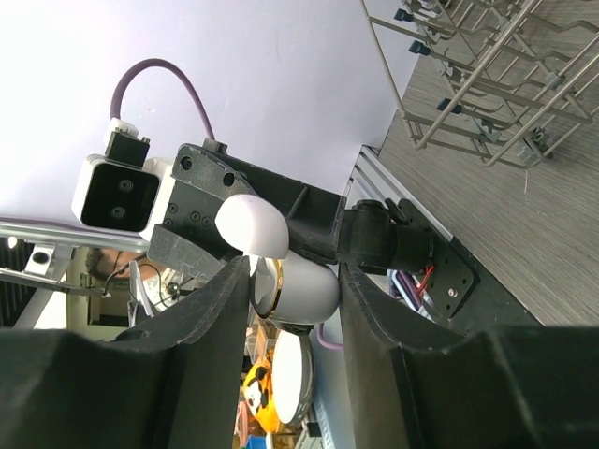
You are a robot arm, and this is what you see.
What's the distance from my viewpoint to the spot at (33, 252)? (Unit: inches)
About 26.9in.
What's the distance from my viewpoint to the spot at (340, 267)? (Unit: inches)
About 5.2in.
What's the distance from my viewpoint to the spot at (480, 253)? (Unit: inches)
About 16.4in.
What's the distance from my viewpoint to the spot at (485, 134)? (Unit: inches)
About 12.9in.
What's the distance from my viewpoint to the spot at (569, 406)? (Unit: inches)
About 1.2in.
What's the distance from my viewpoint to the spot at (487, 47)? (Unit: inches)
About 17.1in.
